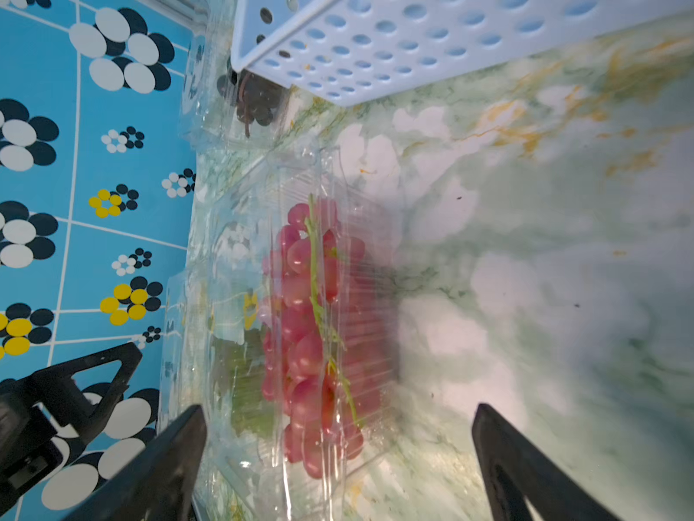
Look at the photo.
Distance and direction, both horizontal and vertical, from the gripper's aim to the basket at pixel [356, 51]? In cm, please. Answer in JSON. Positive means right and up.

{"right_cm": 1.1, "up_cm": 10.7}

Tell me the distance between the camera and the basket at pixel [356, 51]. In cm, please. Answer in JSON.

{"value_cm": 13.9}

